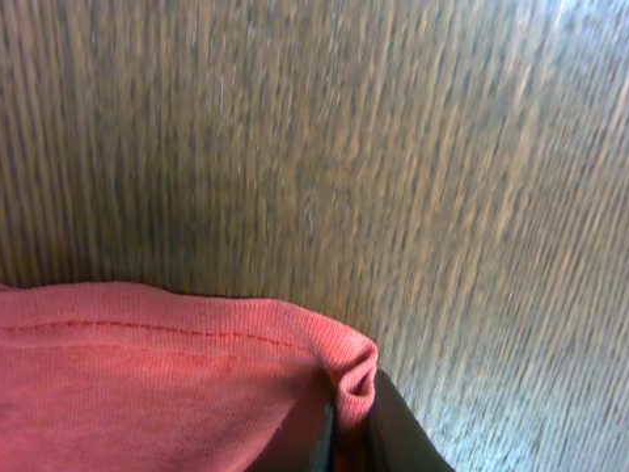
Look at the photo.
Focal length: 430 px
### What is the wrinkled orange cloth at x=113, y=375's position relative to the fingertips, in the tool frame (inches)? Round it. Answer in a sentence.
Shift 2 inches to the left, 0 inches up and 0 inches back.

